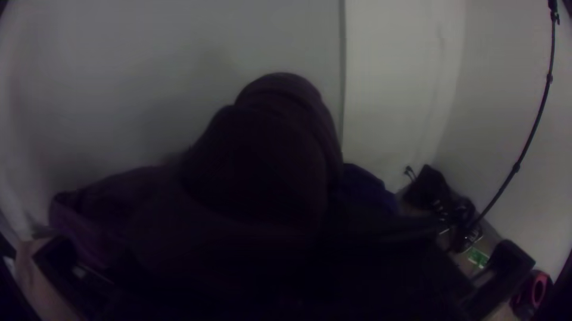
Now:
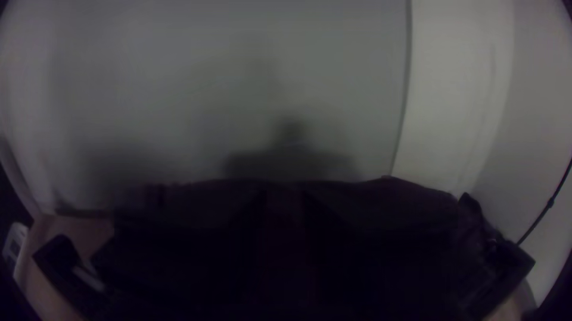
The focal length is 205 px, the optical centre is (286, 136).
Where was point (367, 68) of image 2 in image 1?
[299, 52]
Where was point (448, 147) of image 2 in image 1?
[398, 123]
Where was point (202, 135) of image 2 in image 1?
[146, 136]
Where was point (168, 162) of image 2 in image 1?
[120, 167]
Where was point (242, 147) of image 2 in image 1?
[184, 142]
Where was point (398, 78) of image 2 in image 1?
[333, 59]
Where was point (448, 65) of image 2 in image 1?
[390, 42]
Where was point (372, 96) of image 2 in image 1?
[306, 79]
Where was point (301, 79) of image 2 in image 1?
[232, 70]
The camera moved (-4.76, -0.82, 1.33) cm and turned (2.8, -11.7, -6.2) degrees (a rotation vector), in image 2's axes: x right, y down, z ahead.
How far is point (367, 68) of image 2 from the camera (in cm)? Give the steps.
In image 1: (299, 52)
Lens distortion: too large to triangulate
Estimated depth ~ 44.4 cm
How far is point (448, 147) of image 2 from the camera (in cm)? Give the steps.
In image 1: (398, 123)
Lens distortion: too large to triangulate
Estimated depth ~ 66.3 cm
